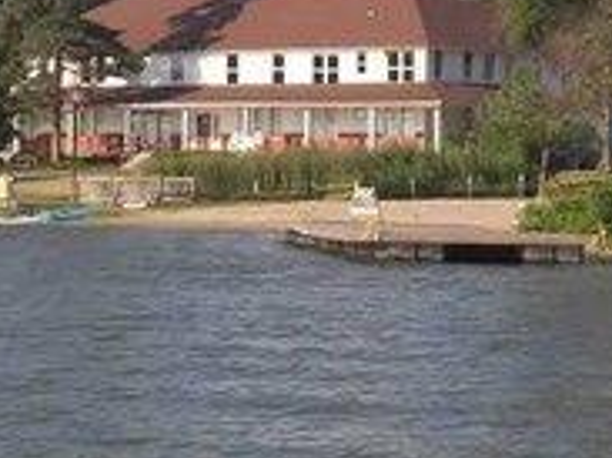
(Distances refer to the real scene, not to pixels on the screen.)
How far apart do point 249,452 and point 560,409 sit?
628cm

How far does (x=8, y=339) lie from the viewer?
44.6m

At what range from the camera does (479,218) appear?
262ft

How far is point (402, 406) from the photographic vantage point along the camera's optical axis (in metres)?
35.2

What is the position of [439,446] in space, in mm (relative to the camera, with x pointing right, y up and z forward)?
(1688, -2739, 31253)

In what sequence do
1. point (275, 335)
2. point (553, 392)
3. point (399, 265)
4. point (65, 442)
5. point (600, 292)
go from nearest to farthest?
point (65, 442) < point (553, 392) < point (275, 335) < point (600, 292) < point (399, 265)

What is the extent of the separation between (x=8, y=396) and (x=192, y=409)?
3.21 metres

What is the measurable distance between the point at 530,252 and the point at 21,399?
3285cm

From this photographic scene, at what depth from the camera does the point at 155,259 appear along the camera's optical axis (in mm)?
66930

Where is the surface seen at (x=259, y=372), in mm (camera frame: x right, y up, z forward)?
(-739, -2268, 39122)

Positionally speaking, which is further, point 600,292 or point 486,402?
point 600,292

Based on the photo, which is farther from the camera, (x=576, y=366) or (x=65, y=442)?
(x=576, y=366)

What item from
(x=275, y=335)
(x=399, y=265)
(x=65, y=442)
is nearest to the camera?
(x=65, y=442)

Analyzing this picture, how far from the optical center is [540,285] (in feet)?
190

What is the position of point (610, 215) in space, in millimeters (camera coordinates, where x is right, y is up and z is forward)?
(8750, 385, 70962)

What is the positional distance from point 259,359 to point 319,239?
30.6 m

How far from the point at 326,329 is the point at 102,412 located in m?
12.9

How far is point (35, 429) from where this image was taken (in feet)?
107

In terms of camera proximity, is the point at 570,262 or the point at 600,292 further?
the point at 570,262

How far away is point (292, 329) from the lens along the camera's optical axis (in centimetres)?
4661

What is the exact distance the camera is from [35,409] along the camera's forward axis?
34.6 meters

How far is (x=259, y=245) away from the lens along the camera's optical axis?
244ft

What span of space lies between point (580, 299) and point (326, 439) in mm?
23059
